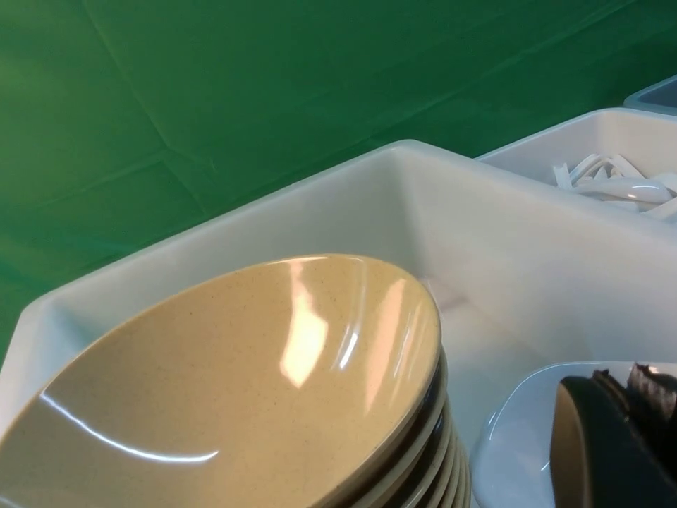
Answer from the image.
The camera is separated from point (63, 408) by 14.0 inches.
Judging by eye, point (572, 313) is 17.0 inches from the camera.
The distance from the camera to point (148, 332) comes out to 15.6 inches.
